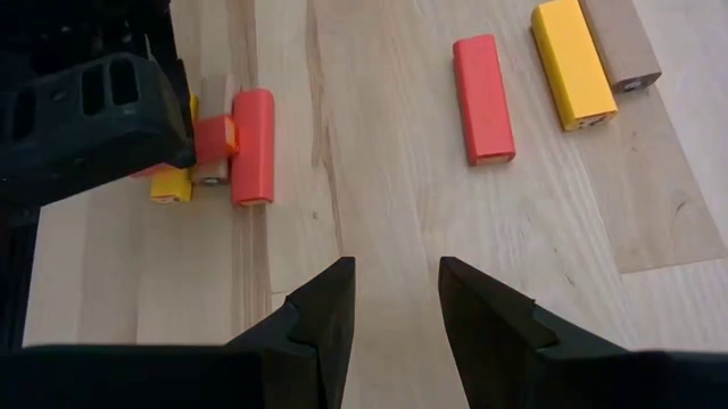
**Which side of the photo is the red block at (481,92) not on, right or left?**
left

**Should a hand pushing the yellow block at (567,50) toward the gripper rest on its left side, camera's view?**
no

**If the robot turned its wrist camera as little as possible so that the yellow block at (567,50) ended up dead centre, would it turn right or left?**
right

